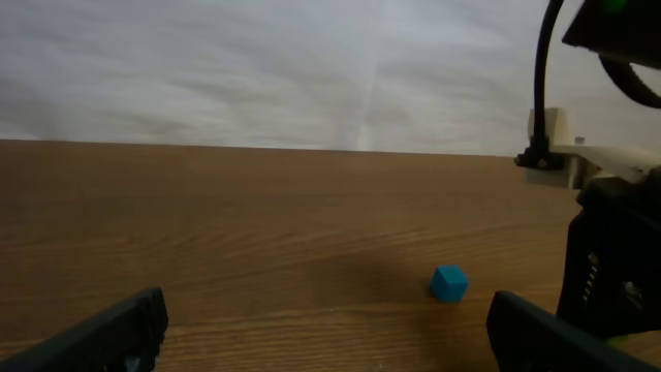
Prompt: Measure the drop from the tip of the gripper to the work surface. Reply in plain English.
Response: The tips are 18.3cm up.

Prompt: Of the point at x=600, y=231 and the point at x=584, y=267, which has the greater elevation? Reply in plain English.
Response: It's the point at x=600, y=231.

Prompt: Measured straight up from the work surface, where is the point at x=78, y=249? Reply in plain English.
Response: Its height is 0.0cm.

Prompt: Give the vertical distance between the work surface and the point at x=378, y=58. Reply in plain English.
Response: It's 18.2cm up.

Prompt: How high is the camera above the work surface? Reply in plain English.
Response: It's 26.1cm up.

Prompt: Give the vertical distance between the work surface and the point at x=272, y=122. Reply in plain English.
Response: Its height is 4.9cm.

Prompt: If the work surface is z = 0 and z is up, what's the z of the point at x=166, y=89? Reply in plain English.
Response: It's 9.8cm up.

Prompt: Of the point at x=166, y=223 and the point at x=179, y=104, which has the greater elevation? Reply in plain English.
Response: The point at x=179, y=104 is higher.

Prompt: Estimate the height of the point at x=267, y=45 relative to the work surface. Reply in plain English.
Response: Its height is 18.3cm.

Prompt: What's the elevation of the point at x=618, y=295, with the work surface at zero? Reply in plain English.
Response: Its height is 13.6cm.

